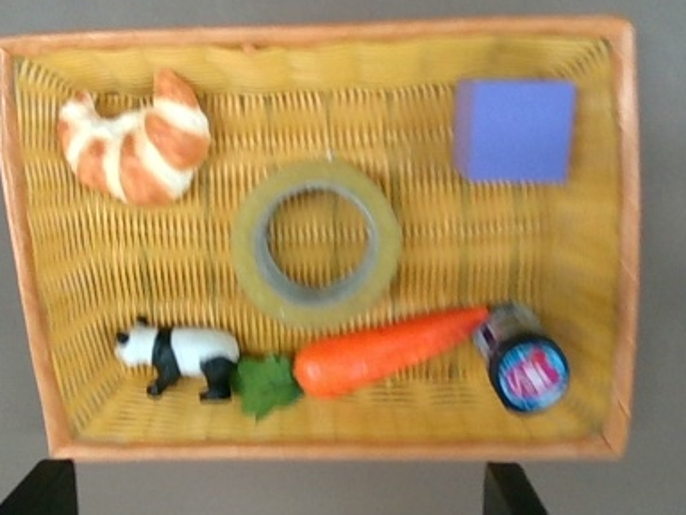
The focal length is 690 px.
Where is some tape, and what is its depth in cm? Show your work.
Location: (295, 304)
Opposite edges: (249, 294), (383, 193)
Span in pixels = sqrt((383 - 249)^2 + (294 - 193)^2) = 168 px
Real span: about 11.0 cm
Depth = focal length * real span / span in pixels = 690 * 11.0 / 168 = 45.2 cm
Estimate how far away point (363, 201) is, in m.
0.45
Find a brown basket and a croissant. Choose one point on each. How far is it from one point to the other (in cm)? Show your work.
Brown basket: at (359, 95), depth: about 47.9 cm
Croissant: at (142, 154), depth: about 44.4 cm
Difference in the image plane: about 14.8 cm
Depth difference = 47.9 - 44.4 = 3.5 cm
Straight-line distance = sqrt(difference in the image plane^2 + depth difference^2) = sqrt(14.8^2 + 3.5^2) = 15.2 cm
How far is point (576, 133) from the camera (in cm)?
45.4
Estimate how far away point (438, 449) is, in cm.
46.2
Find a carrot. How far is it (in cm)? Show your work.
Location: (340, 363)
Opposite edges: (295, 379), (487, 315)
Span in pixels = sqrt((487 - 295)^2 + (379 - 315)^2) = 202 px
Real span: about 14.1 cm
Depth = focal length * real span / span in pixels = 690 * 14.1 / 202 = 48.2 cm
